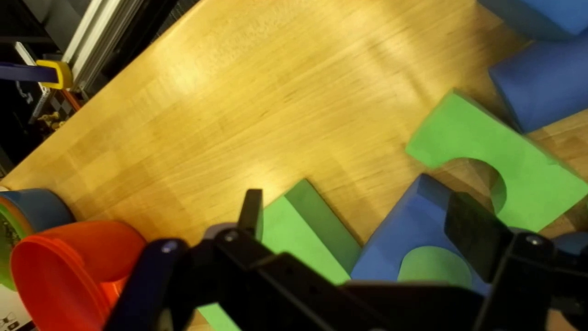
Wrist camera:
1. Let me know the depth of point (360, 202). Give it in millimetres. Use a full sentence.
From the viewpoint of this photo, point (360, 202) is 244 millimetres away.
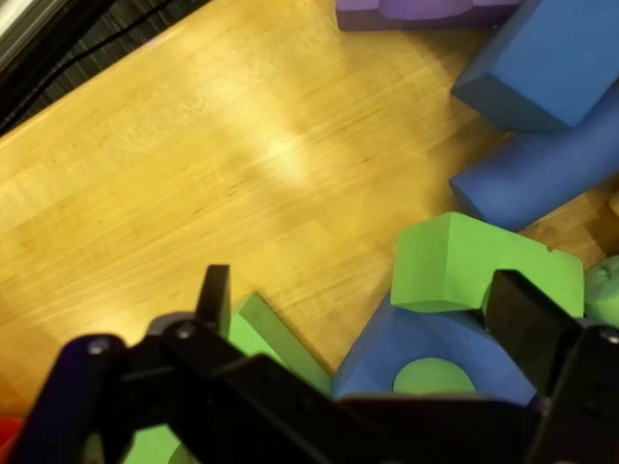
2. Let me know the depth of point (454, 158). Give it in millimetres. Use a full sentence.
From the viewpoint of this photo, point (454, 158) is 253 millimetres away.
